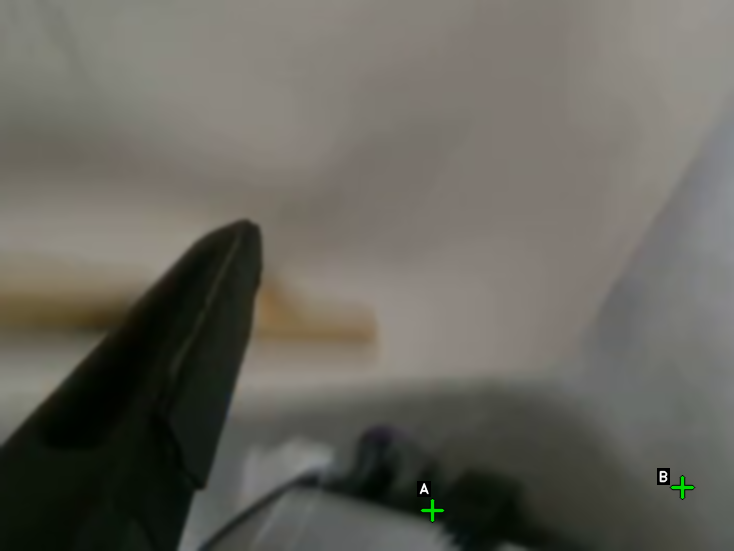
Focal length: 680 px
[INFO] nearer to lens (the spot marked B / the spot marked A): the spot marked A
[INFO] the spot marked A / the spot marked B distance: 279 millimetres
